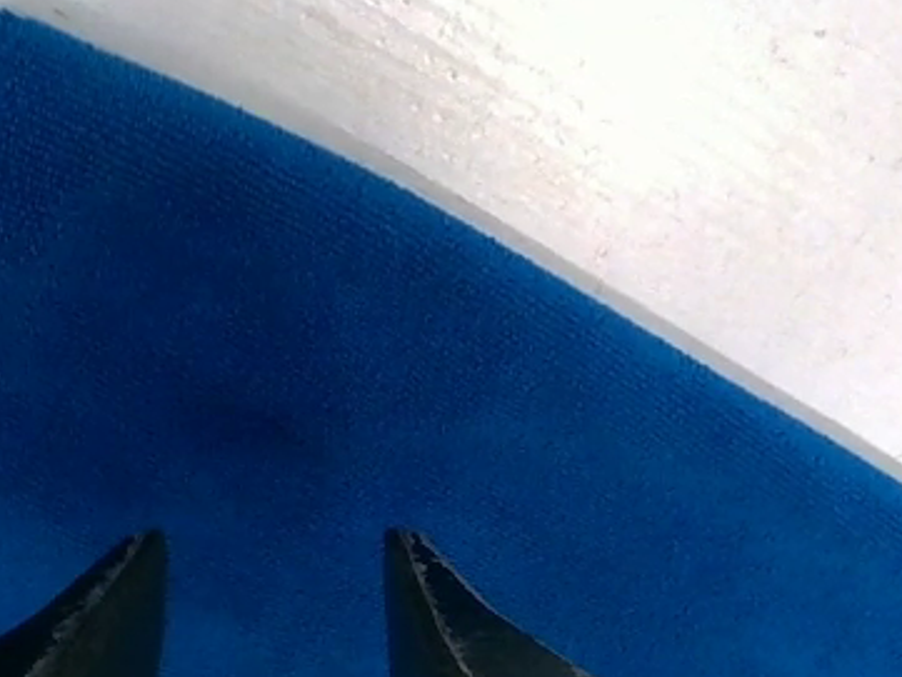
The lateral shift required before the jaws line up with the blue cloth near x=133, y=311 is 2 cm to the left.
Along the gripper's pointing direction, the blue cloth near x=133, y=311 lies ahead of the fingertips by 3 cm.
